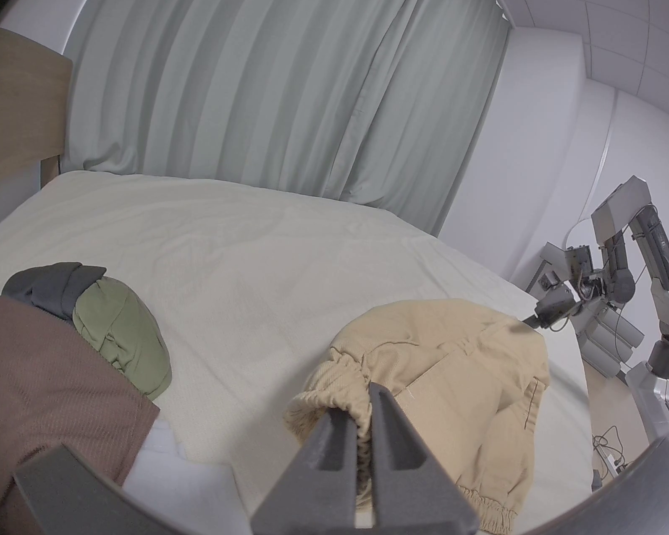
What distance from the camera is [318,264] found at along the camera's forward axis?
0.46 meters

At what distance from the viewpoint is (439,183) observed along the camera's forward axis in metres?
1.75

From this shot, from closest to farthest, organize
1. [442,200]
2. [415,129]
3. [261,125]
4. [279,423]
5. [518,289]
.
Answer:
[279,423], [518,289], [261,125], [415,129], [442,200]

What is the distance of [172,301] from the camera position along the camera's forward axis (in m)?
0.25

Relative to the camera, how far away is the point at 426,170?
162.2 centimetres

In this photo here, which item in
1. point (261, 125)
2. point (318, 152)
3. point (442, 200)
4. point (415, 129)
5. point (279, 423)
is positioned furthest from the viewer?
point (442, 200)

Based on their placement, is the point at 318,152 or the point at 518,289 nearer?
the point at 518,289

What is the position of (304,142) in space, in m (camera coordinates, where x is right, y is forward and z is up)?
(-0.175, 1.107, 0.684)

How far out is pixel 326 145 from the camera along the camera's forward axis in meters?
1.18

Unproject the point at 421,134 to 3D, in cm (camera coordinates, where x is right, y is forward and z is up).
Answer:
(62.0, 139.1, 99.7)

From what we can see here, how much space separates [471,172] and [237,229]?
2201 mm

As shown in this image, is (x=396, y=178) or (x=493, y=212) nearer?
(x=396, y=178)

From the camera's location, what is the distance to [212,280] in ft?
1.01

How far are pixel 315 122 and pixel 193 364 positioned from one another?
1.24m

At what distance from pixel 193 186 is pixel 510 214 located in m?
2.43

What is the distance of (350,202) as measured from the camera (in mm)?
1429

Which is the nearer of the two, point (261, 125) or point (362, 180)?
point (261, 125)

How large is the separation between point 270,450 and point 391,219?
134.6cm

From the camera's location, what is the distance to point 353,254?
571 mm

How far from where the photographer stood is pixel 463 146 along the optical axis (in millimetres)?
1637

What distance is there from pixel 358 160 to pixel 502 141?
153.1 centimetres

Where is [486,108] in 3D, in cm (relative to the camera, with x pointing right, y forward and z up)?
(142.1, 151.0, 157.2)

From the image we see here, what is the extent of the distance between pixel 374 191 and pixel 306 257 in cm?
116.6
